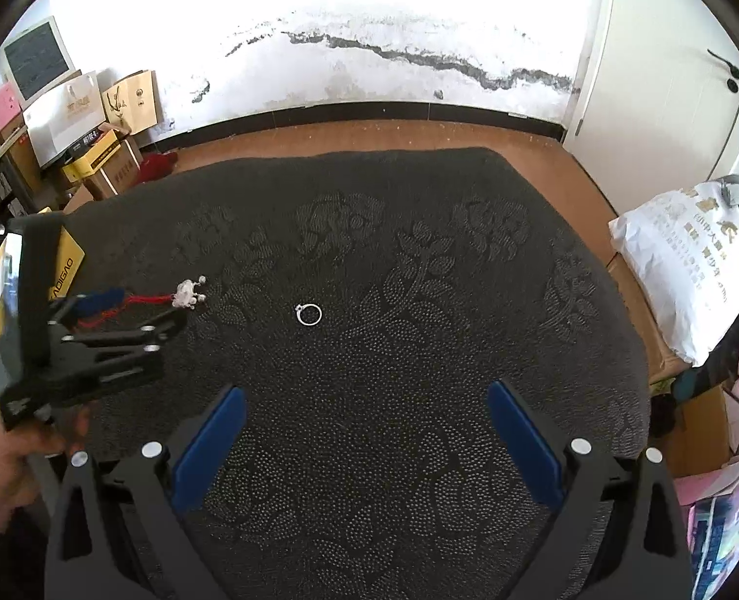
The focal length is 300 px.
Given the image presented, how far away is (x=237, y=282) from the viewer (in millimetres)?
252

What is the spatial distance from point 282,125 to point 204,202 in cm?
128.1

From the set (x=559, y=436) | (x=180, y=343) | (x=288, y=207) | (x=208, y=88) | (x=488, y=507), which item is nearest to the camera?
(x=559, y=436)

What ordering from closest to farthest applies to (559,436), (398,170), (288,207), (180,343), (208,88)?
(559,436) → (180,343) → (288,207) → (398,170) → (208,88)

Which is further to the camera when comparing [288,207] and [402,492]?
[288,207]

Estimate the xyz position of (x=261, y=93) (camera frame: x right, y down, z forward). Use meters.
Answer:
(-0.533, -1.024, 1.145)

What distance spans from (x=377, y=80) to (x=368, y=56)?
133 mm

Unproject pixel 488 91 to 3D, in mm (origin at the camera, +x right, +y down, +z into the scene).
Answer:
(596, -1047, 1140)

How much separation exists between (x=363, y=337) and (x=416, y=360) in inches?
1.69

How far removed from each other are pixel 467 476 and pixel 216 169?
464mm

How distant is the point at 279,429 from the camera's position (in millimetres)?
185

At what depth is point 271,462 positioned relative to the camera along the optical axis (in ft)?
0.565

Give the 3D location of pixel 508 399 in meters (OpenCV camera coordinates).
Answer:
(0.048, 0.034, 0.092)

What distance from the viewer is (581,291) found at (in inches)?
9.35

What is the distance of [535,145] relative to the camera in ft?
4.063

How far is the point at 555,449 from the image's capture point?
0.064 metres

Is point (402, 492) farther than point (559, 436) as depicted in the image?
Yes

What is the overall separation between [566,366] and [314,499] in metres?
0.214

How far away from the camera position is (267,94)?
1155 mm

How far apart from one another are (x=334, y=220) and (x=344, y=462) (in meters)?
0.219

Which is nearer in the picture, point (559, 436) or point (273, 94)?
point (559, 436)

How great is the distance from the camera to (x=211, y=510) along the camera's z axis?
0.150m

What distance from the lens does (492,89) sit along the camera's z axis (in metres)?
1.128
